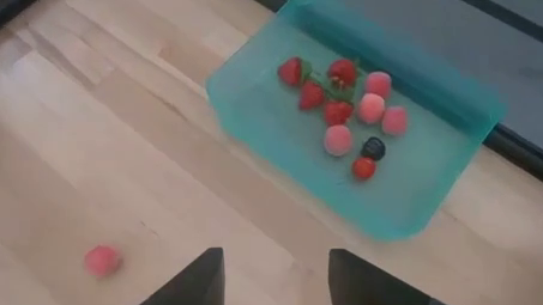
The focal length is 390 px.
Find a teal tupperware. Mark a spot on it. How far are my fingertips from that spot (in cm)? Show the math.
Where the fingertips would meet: pixel (288, 271), depth ≈ 10.9 cm
Teal tupperware: pixel (317, 30), depth ≈ 47.7 cm
Forward = object depth - fingertip depth = 47.7 - 10.9 = 36.8 cm
Right of the fingertips ≈ 7.1 cm
Down from the fingertips ≈ -23.4 cm
Straight-line distance = √(forward² + right² + down²) = √(36.8² + 7.1² + (-23.4)²) = 44.2 cm
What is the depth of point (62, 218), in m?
0.42
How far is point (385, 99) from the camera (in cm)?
46.1
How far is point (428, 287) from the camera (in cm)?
38.9
